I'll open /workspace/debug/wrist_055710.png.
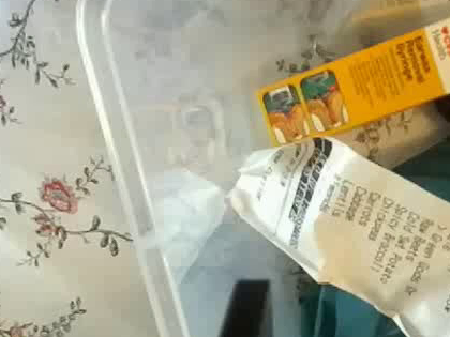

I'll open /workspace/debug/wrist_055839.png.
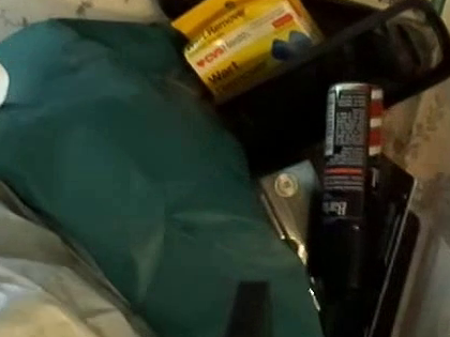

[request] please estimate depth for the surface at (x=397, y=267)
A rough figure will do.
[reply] approximately 477 mm
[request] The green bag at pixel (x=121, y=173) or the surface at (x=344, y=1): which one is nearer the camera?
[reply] the green bag at pixel (x=121, y=173)
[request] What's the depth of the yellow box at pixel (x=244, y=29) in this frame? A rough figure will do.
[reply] approximately 522 mm
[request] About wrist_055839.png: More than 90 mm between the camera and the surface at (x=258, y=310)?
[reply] yes
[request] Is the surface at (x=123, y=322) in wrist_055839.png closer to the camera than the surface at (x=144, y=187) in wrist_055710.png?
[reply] yes
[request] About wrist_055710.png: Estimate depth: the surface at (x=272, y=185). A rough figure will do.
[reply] approximately 389 mm
